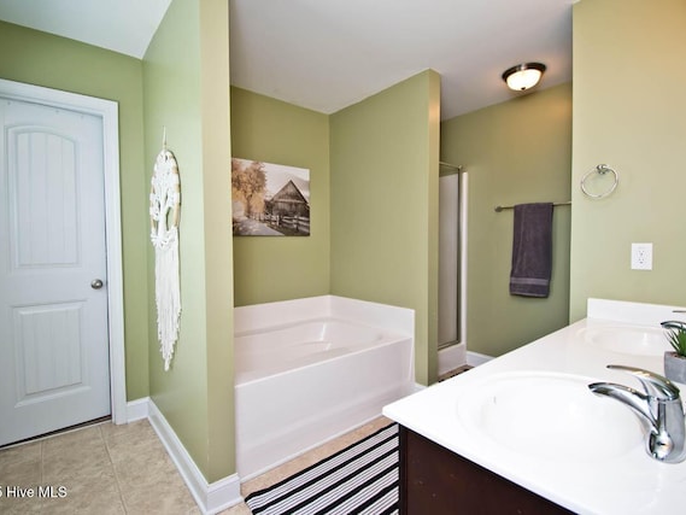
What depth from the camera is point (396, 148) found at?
265 cm

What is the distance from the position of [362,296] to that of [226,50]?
2097mm

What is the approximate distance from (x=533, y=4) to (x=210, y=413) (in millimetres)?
2599

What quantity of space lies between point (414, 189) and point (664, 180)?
54.8 inches

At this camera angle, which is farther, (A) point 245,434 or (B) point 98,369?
(B) point 98,369

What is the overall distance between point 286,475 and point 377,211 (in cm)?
197

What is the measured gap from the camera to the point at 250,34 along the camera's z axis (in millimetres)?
2008

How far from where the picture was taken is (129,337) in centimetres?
231

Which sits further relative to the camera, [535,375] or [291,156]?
[291,156]

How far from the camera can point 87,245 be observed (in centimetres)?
223

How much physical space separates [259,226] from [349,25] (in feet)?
5.25

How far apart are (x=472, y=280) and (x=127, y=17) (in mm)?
3219

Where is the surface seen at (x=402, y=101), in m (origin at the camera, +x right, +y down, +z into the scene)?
(0.46, -1.21, 2.59)

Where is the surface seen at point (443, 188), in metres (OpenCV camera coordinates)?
(0.98, -0.68, 3.27)

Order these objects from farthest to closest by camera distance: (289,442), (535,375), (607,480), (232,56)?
(232,56) > (289,442) > (535,375) > (607,480)

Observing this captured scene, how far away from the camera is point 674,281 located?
1.45 meters

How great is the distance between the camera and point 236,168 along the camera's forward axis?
268 cm

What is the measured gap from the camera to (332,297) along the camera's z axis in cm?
332

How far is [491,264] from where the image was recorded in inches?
120

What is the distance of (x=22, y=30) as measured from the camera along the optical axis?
6.37 ft

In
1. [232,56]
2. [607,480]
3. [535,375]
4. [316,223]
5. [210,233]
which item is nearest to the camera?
[607,480]

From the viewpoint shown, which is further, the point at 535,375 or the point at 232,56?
the point at 232,56

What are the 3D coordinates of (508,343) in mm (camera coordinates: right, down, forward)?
(1462, 758, 2948)
